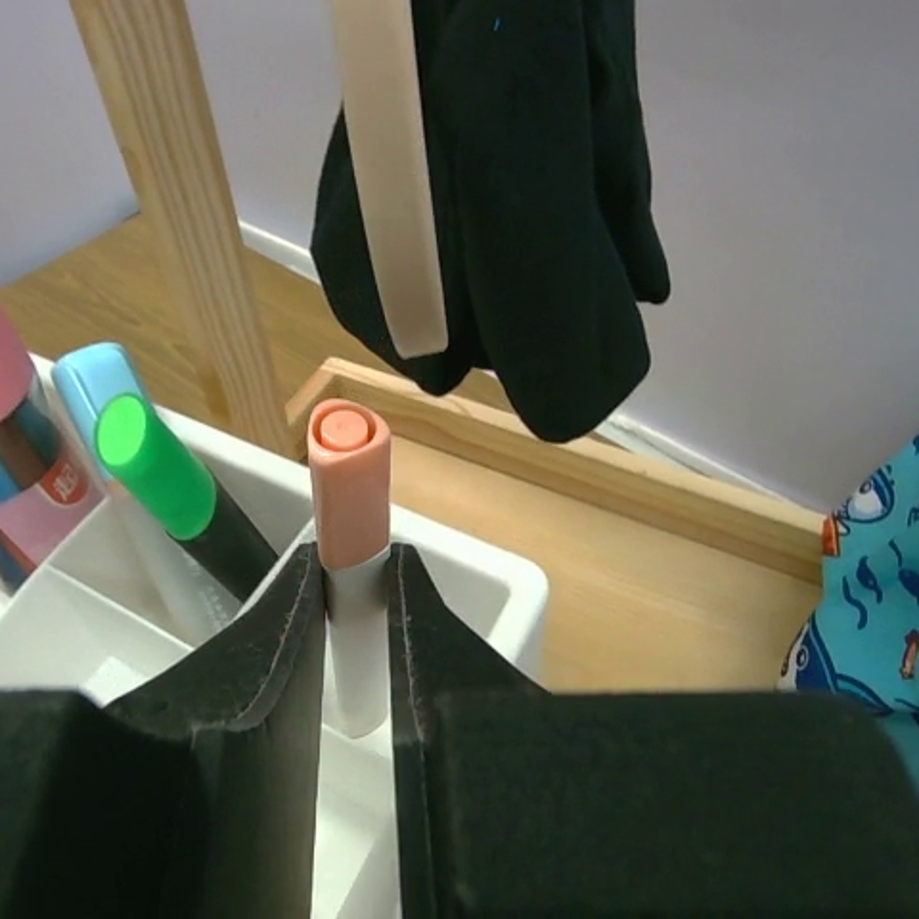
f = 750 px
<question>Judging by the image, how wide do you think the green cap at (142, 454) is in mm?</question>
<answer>Around 17 mm</answer>
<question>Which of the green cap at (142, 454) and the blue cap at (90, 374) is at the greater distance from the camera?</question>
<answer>The blue cap</answer>
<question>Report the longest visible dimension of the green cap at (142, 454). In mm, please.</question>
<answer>Around 39 mm</answer>
